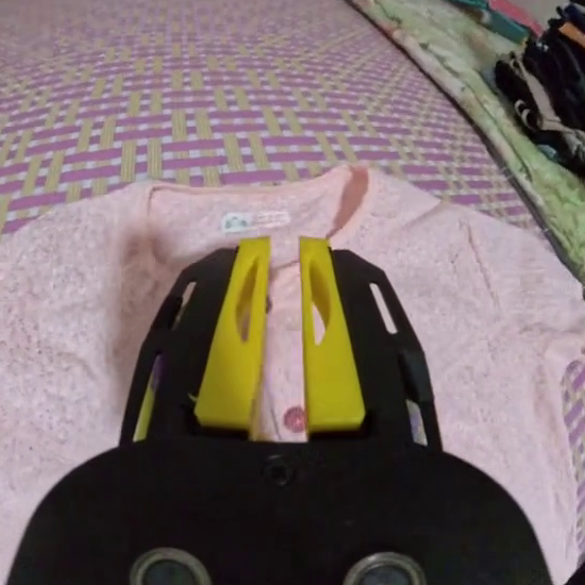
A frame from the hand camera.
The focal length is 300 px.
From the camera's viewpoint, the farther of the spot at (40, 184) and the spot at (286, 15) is the spot at (286, 15).
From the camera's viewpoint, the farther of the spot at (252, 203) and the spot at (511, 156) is the spot at (511, 156).
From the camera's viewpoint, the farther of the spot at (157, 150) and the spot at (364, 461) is the spot at (157, 150).
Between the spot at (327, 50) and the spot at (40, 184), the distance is 44.6 centimeters.
